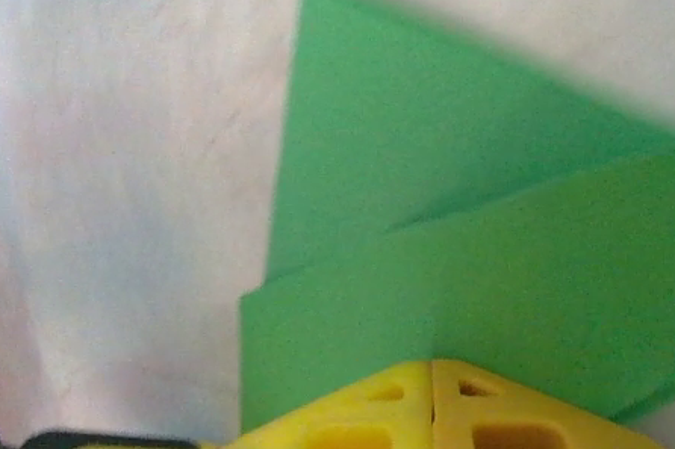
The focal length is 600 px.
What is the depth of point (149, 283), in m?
0.156
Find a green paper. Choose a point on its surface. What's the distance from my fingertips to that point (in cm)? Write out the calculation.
Where the fingertips would meet: at (434, 393), depth: about 9.3 cm
Green paper: at (607, 287), depth: about 6.9 cm
Forward = object depth - fingertip depth = 6.9 - 9.3 = -2.4 cm
Right of the fingertips: about 2.0 cm
Down from the fingertips: about -2.1 cm
Total distance = sqrt(forward^2 + right^2 + down^2) = sqrt((-2.4)^2 + 2.0^2 + (-2.1)^2) = 3.8 cm
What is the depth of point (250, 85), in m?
0.110
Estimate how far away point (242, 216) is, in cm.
12.0
